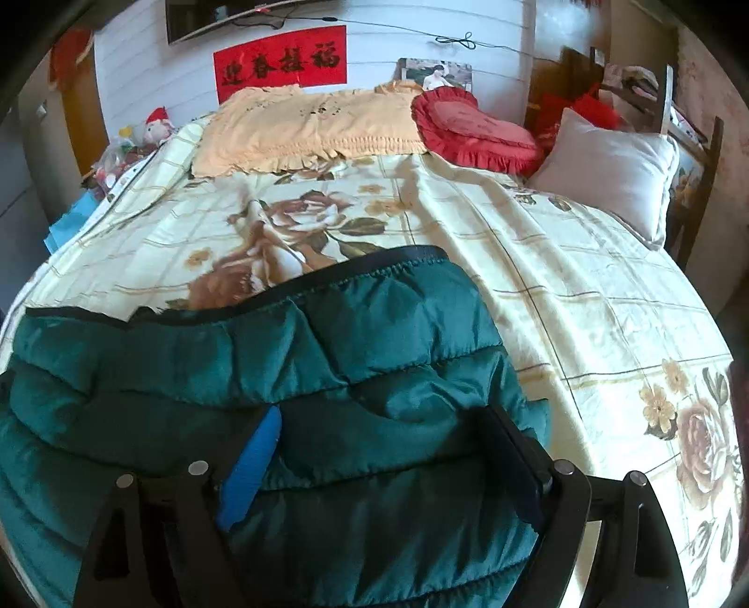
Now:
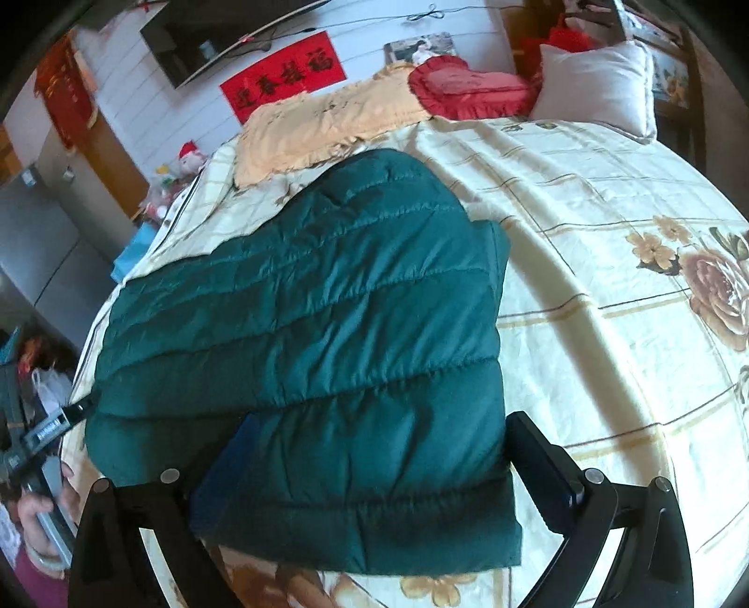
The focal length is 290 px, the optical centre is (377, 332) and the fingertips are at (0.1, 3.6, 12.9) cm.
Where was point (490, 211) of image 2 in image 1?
[521, 348]
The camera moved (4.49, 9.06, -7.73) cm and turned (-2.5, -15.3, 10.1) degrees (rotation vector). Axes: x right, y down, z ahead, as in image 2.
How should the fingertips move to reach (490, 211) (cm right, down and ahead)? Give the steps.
Same point in image 1: (521, 348)
Lens distortion: noticeable, but triangulation still works here
Without the rotation = (521, 348) rotated by (2.5, 15.3, -10.1) degrees = (635, 299)
Shift in x = 635 - 490 = 145 px
Pixels from centre = 635 - 377 = 258 px
Depth = (focal length * move right - pixels from centre * move ahead) / shift = (290 * 4.49 - 258 * (-7.73)) / 145 = (1302.1 - (-1994.34)) / 145 = 3296.44 / 145 = 22.7 cm
Right of the camera ≈ 10.1 cm
Down from the camera ≈ -10.8 cm
From the fingertips = (right, down, depth) - fingertips = (10.1, -10.8, 22.7) - (0.1, 3.6, 12.9) = (10.0, -14.4, 9.8) cm
Would the fingertips close on that exact spot? no
